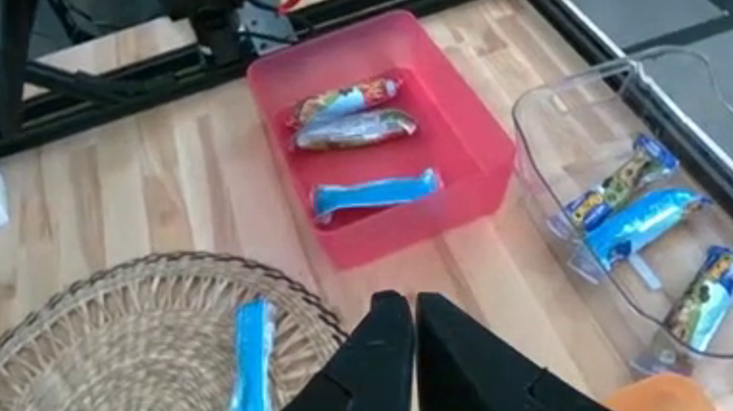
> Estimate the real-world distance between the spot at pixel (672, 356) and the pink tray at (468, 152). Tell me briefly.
Somewhere around 26.4 centimetres.
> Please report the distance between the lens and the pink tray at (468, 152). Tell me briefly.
61.3 centimetres.
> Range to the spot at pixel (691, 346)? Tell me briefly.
I'd estimate 44.2 centimetres.
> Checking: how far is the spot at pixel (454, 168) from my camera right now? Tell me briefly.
The spot at pixel (454, 168) sits about 60.5 centimetres away.
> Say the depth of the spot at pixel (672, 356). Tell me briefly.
43.5 centimetres, roughly.
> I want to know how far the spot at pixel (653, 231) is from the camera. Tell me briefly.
That's 50.4 centimetres.
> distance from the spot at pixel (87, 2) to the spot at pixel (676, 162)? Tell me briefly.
I'd say 230.5 centimetres.
